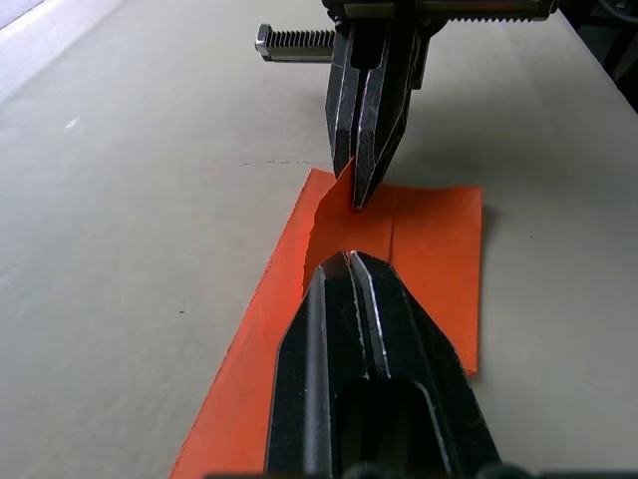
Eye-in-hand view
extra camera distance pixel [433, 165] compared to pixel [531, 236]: 2.3 cm
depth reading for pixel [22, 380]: 10.8 cm
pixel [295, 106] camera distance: 19.6 cm
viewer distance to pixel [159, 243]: 13.9 cm
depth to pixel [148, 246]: 13.8 cm
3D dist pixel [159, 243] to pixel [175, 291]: 2.2 cm
